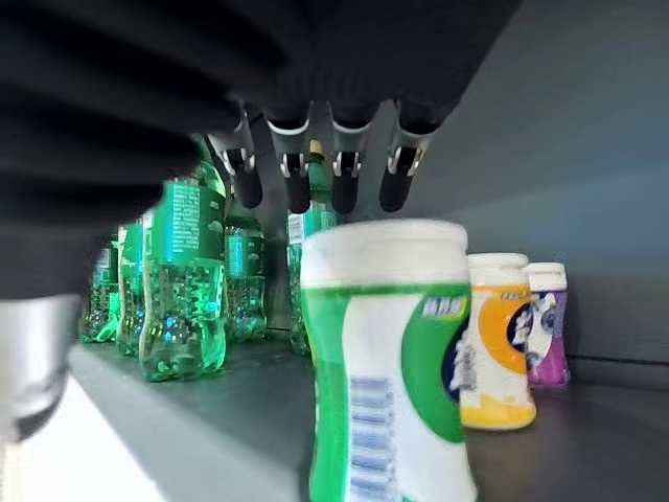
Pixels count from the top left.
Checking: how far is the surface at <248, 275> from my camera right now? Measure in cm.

I'd estimate 41.9 centimetres.

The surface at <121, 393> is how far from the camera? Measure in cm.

About 20.3 centimetres.

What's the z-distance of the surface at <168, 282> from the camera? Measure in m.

Roughly 0.242 metres.

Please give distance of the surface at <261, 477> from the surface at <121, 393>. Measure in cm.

Around 14.2 centimetres.

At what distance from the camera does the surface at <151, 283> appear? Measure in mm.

Somewhere near 242 millimetres.

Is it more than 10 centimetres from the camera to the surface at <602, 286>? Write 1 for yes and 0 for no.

1

